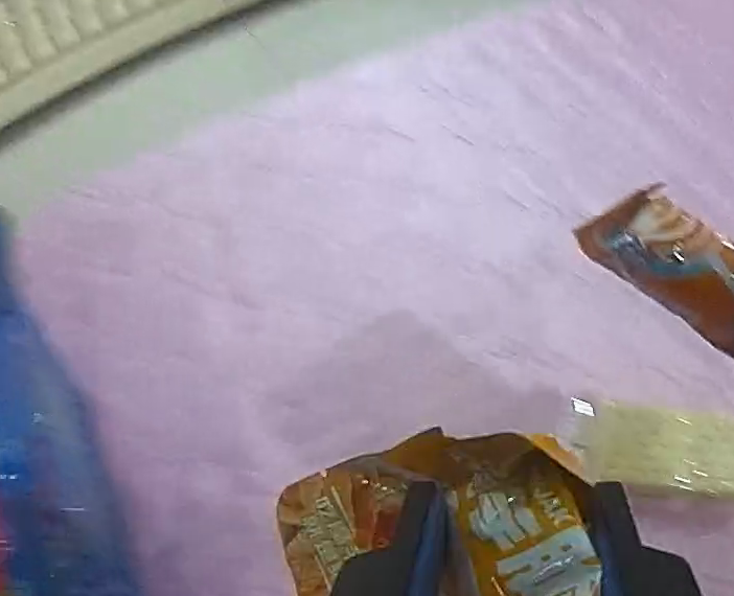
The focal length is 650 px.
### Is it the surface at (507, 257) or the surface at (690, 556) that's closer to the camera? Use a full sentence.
Between the surface at (507, 257) and the surface at (690, 556), the one that comes first in depth is the surface at (690, 556).

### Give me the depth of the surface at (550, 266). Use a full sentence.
The surface at (550, 266) lies at roughly 27.4 centimetres from the camera.

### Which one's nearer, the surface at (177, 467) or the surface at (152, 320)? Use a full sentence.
Of the surface at (152, 320) and the surface at (177, 467), the one nearer the lens is the surface at (177, 467).

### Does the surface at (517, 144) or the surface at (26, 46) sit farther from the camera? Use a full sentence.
Measured from the camera, the farther of the surface at (517, 144) and the surface at (26, 46) is the surface at (26, 46).

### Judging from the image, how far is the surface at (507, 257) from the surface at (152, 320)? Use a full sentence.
Taking depth into account, the surface at (507, 257) and the surface at (152, 320) are 17.2 centimetres apart.

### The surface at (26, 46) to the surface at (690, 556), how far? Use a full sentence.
The surface at (26, 46) and the surface at (690, 556) are 145.4 centimetres apart.

